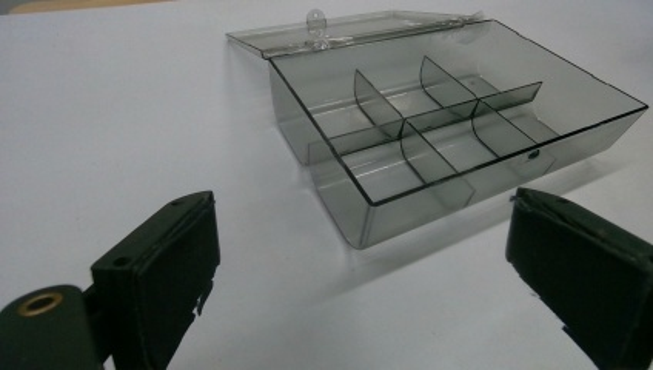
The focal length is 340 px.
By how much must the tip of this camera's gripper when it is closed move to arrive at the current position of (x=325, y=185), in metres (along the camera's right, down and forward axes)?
(-0.010, -0.007, 0.057)

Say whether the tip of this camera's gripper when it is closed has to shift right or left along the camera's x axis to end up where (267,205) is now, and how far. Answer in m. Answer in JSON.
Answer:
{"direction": "left", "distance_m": 0.042}

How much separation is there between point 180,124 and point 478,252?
0.643 ft

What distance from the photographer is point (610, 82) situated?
290 mm

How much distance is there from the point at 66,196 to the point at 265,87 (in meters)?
0.145

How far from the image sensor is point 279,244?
166 mm

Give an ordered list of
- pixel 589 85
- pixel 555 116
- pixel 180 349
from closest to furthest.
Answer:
pixel 180 349
pixel 589 85
pixel 555 116

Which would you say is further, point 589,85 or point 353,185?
point 589,85

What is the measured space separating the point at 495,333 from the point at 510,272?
0.034m

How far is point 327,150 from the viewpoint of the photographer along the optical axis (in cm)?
15.1

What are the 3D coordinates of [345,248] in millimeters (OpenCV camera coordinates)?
(9, 32, 166)

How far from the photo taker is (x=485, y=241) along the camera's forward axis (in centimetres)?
17.3

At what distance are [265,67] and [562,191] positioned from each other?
230mm

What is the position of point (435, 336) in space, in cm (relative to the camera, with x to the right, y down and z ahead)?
(4.6, 6.4, 14.0)

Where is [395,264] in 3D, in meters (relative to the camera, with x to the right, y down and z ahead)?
(0.033, 0.038, 0.162)

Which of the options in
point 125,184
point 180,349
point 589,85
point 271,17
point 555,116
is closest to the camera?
point 180,349

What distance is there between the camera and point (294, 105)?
0.176m

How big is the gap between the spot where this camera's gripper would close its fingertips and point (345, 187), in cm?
3.1

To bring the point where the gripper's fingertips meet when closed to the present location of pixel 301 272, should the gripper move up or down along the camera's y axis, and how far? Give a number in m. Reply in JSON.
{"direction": "down", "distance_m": 0.033}

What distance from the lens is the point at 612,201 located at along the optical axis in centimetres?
19.7

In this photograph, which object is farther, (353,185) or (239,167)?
(239,167)

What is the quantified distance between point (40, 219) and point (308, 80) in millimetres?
166

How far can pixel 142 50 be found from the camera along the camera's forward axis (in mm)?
281

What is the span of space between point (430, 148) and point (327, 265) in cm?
8.5

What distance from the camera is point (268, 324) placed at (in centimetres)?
14.0

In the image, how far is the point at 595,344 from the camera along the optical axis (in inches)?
2.59

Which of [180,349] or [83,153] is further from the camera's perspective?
[83,153]
